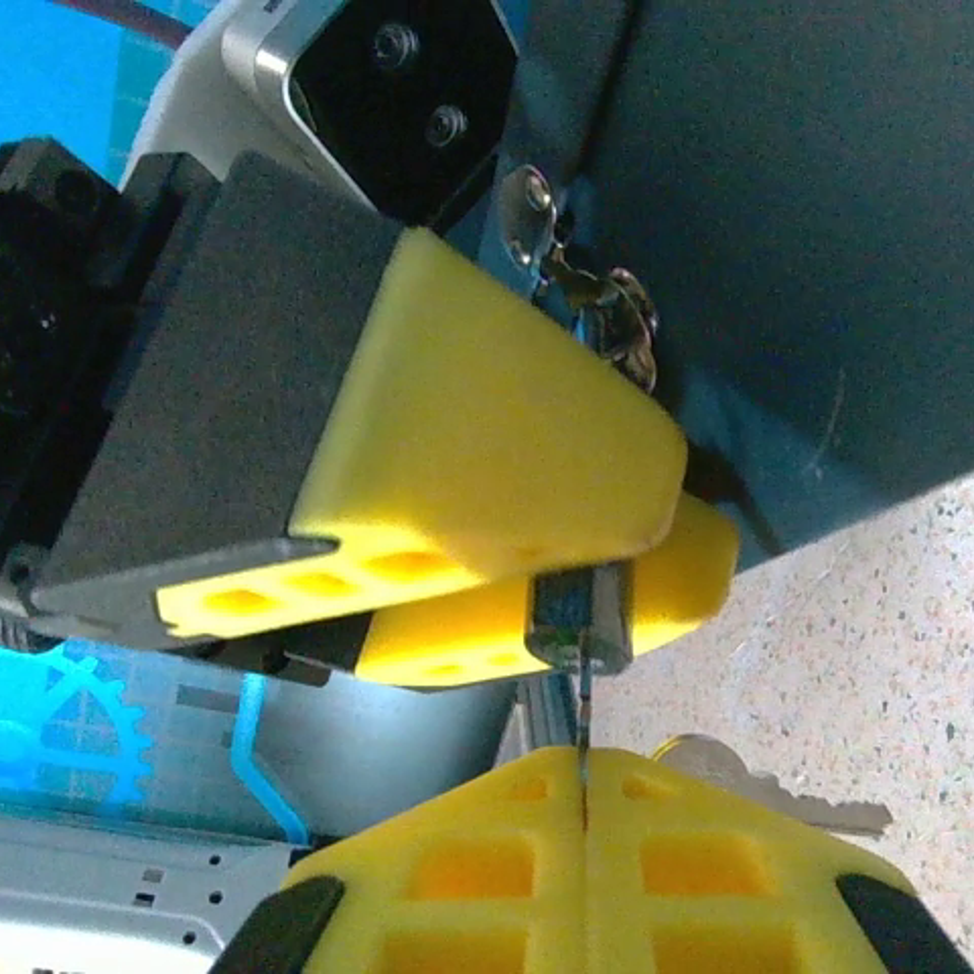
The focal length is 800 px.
The distance separating the padlock at (577, 615) from the fingertips is 21 mm.
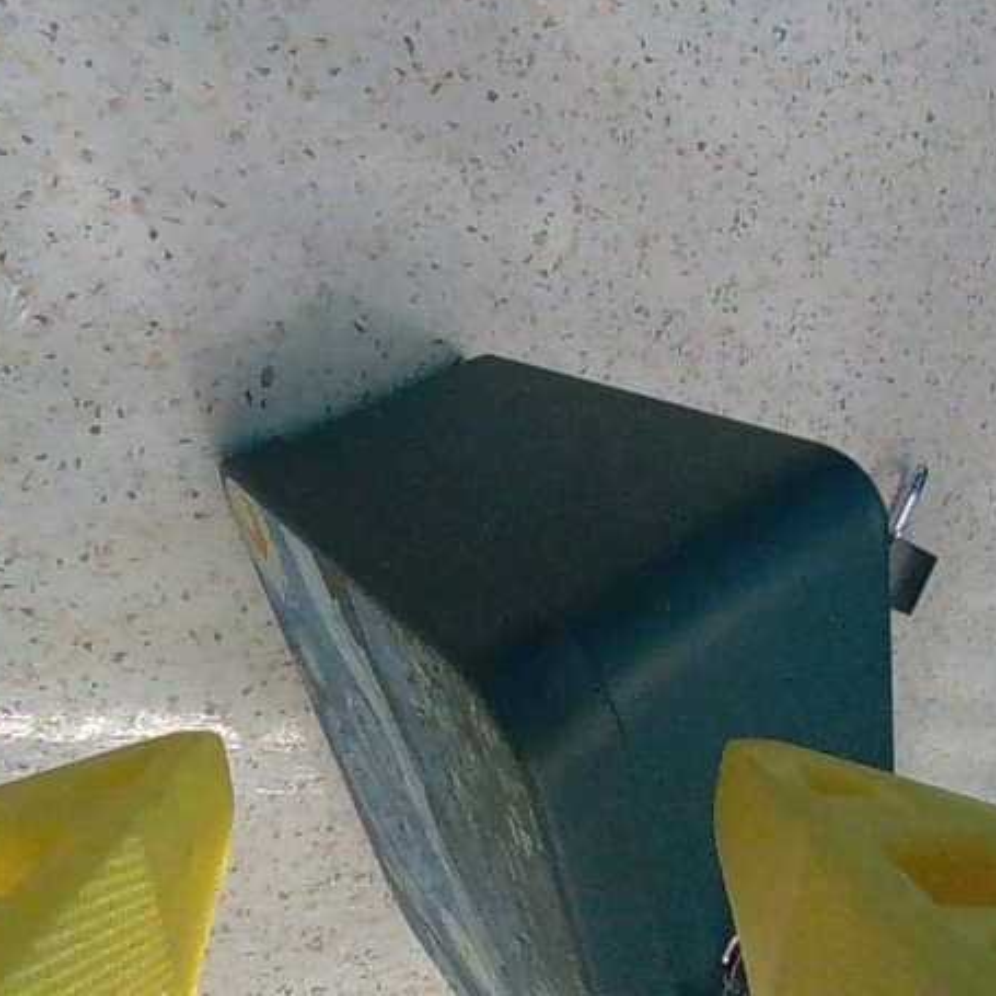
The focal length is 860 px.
The distance separating the dark blue box at (614, 581) from the fingertips is 40 mm.
